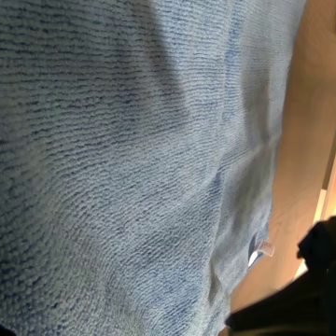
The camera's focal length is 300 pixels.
What lateral offset do the fingertips have to make up to be aligned with the cloth near [96, 159]? Measure in meters. Number only. Count left as positive. 0.03
